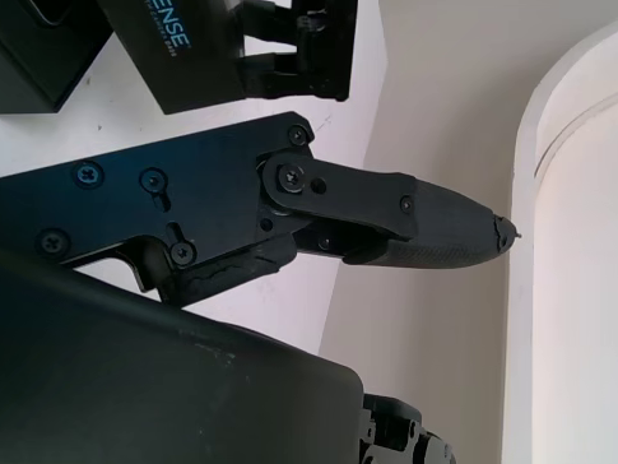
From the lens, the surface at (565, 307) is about 932 mm away.
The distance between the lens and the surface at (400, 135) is 1128 mm.
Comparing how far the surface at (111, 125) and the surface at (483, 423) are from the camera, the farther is the surface at (483, 423).
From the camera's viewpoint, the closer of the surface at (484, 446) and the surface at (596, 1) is the surface at (484, 446).
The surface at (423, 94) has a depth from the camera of 1169 mm.
